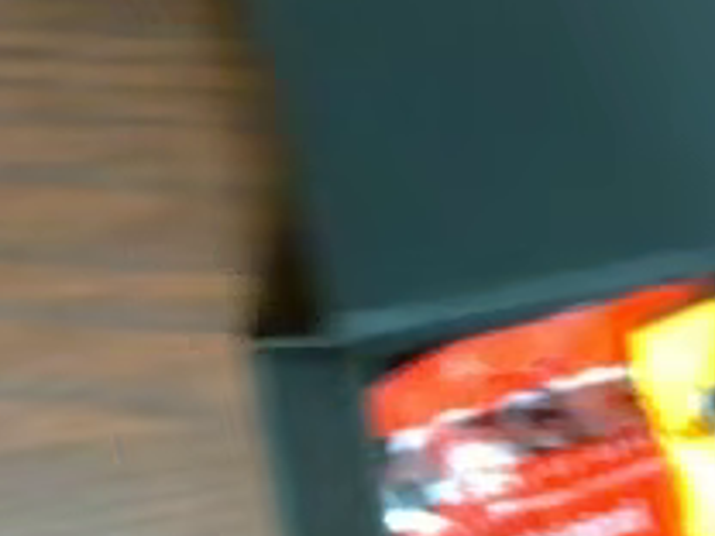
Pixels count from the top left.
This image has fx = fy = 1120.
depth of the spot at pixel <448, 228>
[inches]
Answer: 7.9 in.
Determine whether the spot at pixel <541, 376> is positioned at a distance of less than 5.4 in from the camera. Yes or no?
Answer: No.
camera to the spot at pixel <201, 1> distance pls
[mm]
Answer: 271 mm.
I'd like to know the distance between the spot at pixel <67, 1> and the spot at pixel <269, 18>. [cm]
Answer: 7.2 cm.
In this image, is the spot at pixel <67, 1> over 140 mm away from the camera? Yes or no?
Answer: Yes.
